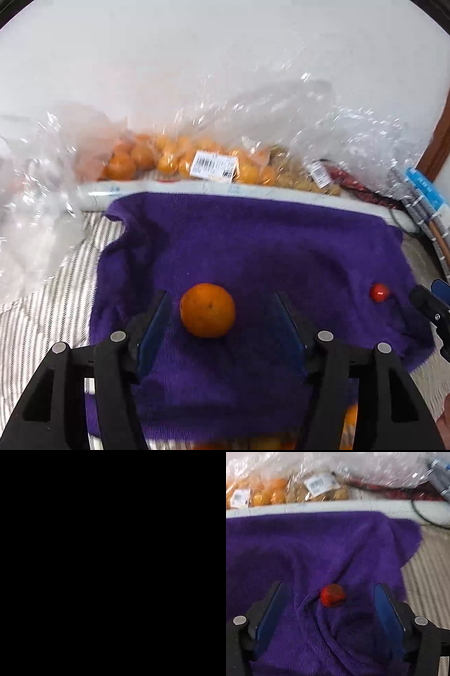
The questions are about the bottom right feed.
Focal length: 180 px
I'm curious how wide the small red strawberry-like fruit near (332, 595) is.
25 millimeters.

